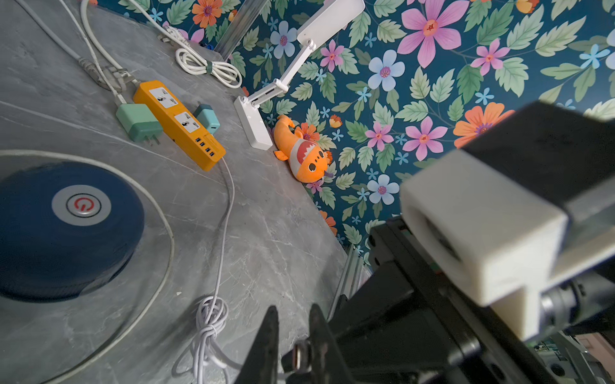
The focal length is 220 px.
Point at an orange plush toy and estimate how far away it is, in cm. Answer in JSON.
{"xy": [306, 157], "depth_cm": 59.6}
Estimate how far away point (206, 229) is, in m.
0.34
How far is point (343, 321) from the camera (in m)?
0.10
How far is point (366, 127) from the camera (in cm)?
62.1
